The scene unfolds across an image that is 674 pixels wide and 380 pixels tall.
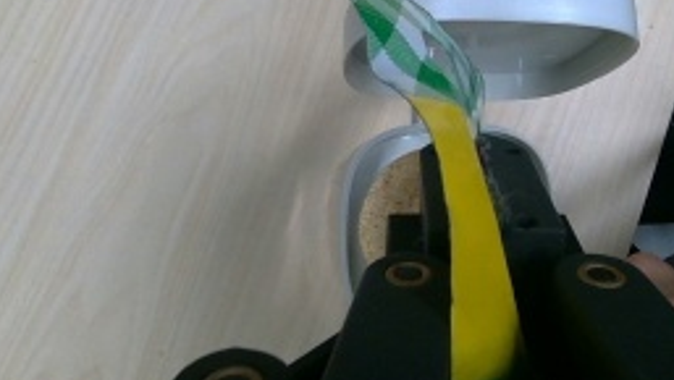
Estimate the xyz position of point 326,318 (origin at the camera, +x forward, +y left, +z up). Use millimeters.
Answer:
(292, 4, -63)

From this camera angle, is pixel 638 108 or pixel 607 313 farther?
pixel 638 108

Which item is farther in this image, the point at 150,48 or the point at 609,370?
the point at 150,48

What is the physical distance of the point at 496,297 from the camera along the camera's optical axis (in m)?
0.070

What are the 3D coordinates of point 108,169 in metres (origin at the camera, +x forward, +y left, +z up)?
(0.291, 0.108, 0.011)

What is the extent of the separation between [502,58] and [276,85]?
0.145 m

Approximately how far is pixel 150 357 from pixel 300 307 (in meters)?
0.073

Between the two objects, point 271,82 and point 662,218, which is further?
point 662,218

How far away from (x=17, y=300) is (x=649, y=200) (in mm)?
352

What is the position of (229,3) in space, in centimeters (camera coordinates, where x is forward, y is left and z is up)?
(29.1, 5.4, 9.5)

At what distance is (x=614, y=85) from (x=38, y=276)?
30.8 centimetres

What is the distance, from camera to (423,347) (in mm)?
61

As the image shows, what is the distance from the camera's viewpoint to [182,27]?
291 mm

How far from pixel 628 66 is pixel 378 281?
283 millimetres

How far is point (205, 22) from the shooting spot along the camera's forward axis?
291 mm

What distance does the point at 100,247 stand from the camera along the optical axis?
0.291 m

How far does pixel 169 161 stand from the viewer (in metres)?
0.291

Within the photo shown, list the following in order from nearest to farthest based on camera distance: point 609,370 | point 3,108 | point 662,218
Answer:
point 609,370 → point 3,108 → point 662,218

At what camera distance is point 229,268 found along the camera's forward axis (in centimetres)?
29.1

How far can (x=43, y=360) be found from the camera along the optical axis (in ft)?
0.952

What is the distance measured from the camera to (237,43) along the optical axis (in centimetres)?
29.1

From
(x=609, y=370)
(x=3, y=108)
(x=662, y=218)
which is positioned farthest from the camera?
(x=662, y=218)
